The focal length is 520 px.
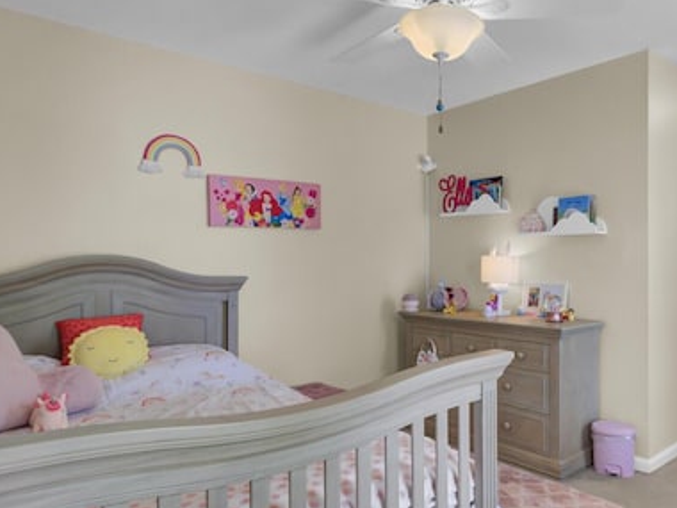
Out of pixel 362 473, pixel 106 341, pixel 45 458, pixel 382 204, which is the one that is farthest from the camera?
pixel 382 204

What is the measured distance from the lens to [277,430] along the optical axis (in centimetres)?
111

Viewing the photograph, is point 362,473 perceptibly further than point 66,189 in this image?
No

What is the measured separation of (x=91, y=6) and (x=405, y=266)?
101 inches

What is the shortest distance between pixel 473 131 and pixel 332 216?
126 centimetres

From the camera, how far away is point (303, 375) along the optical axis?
11.9 ft

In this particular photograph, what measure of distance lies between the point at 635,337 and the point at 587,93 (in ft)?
5.00

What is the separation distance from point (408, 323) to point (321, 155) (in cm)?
136

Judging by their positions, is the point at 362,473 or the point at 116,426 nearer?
the point at 116,426

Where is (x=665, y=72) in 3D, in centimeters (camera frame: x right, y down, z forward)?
(194, -108, 285)

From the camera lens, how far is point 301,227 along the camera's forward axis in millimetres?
3645

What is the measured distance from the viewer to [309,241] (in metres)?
3.69

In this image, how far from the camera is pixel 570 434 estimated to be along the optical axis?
2787 mm

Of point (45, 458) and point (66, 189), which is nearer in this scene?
point (45, 458)

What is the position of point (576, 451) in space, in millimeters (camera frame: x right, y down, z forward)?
(1381, 1151, 2807)

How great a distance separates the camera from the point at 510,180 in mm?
3569

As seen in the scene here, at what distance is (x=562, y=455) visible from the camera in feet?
8.97

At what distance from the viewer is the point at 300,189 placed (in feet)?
11.9

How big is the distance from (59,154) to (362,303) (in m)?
2.07

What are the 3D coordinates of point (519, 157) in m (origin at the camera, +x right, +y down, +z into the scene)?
(1.27, -0.67, 3.51)

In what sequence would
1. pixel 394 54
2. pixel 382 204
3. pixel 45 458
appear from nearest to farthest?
pixel 45 458 < pixel 394 54 < pixel 382 204

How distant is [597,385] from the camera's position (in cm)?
296

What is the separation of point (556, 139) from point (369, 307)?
5.91 ft
